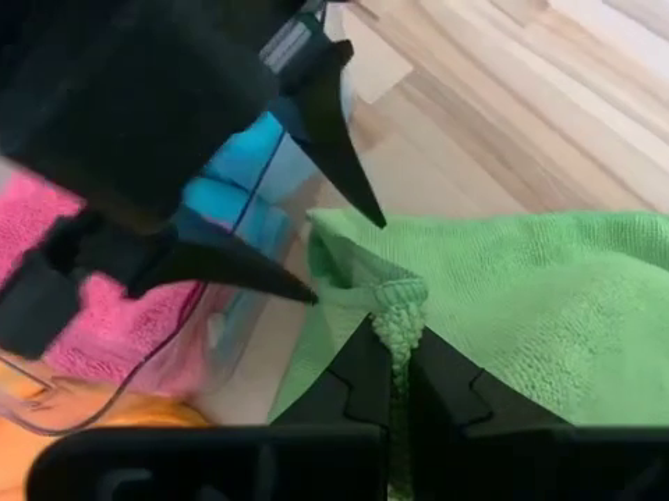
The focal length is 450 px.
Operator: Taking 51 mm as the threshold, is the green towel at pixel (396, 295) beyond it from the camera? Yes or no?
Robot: Yes.
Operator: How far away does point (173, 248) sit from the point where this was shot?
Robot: Approx. 150 mm.
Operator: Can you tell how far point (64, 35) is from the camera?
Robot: Approx. 87 mm.
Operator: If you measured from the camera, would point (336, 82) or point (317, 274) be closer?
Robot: Point (336, 82).
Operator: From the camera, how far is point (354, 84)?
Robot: Approx. 315 mm.
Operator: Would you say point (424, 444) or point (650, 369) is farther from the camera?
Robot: Point (650, 369).
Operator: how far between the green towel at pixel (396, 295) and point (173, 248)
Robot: Approx. 83 mm.
